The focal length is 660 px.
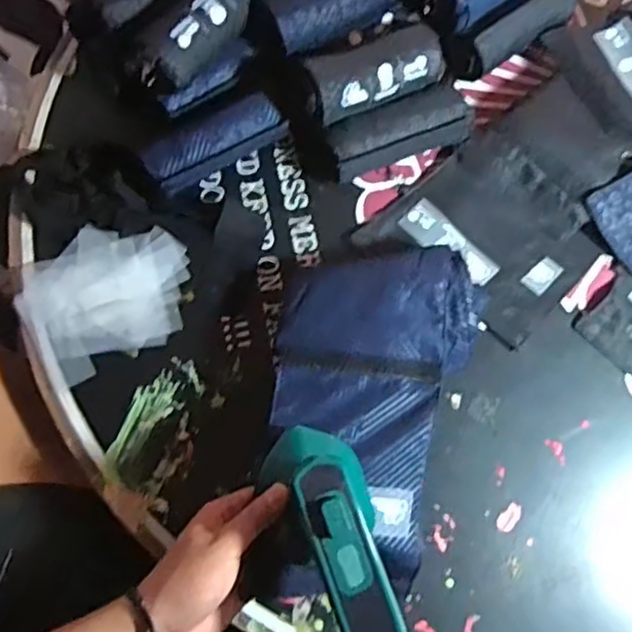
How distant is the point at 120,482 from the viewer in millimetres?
567

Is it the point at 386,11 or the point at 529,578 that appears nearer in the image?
the point at 529,578

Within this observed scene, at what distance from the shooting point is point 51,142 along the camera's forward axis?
26.38 inches

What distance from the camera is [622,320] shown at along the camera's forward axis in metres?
0.612

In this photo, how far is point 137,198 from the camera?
634 millimetres

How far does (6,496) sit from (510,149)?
0.560 metres

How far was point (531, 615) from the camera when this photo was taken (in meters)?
0.543

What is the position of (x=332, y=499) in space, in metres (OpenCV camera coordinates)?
(0.011, 0.120, 0.438)

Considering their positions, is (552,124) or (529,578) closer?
(529,578)

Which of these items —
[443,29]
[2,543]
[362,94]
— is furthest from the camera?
[443,29]

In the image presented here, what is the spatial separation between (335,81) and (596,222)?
0.931 feet

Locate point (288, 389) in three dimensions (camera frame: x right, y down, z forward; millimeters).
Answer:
(-23, 59, 540)

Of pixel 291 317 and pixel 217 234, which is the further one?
pixel 217 234

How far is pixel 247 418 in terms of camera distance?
1.943 feet

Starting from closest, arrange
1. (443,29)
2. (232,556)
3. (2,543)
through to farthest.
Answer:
1. (232,556)
2. (2,543)
3. (443,29)

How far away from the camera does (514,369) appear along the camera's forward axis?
1.986 ft

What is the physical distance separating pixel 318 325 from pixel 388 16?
349 mm

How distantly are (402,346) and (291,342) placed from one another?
9.3 centimetres

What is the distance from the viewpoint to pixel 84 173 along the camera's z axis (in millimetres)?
649

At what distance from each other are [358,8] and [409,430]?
40.4cm

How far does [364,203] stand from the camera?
2.152ft

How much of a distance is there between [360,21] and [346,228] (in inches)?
8.20

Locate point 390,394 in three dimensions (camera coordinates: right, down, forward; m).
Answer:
(0.061, 0.063, 0.539)
